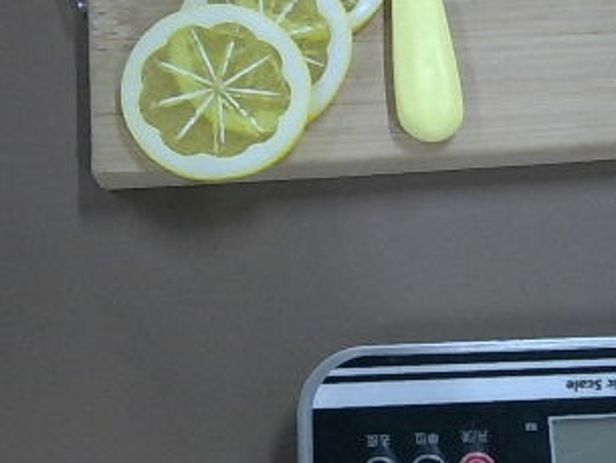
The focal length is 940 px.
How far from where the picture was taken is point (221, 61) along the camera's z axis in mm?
299

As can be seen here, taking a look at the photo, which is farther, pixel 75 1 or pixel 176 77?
pixel 75 1

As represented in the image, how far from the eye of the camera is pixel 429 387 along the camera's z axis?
0.282 m

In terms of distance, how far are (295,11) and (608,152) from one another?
0.116 meters

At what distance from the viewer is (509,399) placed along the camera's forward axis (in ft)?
0.926

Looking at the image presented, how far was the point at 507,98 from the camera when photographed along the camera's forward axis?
12.25 inches

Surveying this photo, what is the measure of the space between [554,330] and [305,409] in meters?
0.090

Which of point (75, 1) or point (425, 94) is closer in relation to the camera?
point (425, 94)

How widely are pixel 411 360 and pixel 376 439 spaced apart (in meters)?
0.025

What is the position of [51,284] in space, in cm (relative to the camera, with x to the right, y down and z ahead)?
(-8.1, 1.6, 30.5)

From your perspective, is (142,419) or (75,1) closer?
(142,419)

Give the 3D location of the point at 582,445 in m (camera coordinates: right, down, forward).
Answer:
(0.083, 0.065, 0.280)

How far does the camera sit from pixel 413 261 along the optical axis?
313 mm

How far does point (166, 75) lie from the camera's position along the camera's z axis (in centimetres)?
29.8

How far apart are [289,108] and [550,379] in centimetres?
11.7

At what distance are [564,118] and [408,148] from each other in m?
0.055

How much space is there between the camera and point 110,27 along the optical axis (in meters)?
0.309

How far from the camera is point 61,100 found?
320 mm

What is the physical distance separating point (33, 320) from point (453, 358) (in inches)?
5.17

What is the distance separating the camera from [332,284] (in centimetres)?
30.9

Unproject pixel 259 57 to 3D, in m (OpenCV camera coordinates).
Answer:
(-0.015, -0.055, 0.299)
